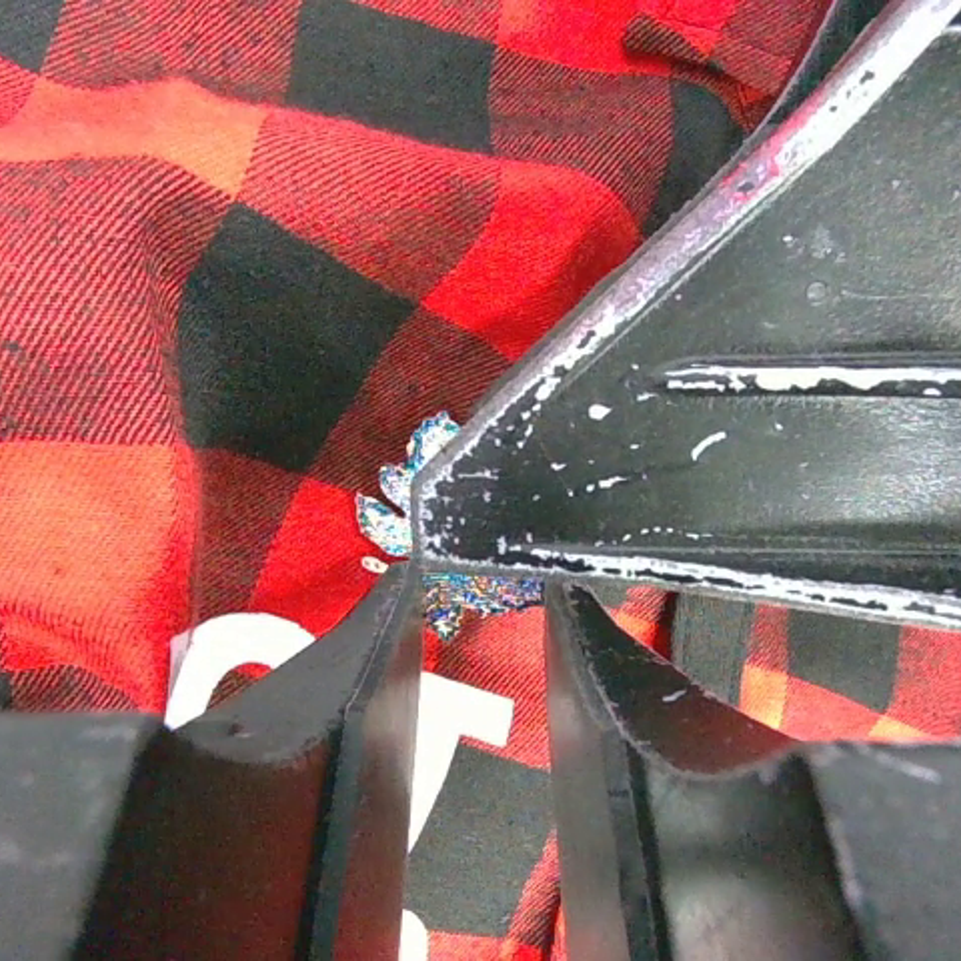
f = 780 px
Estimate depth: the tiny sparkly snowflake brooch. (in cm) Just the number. 14.9
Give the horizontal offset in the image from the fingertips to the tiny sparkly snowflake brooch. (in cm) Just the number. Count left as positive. 0.5
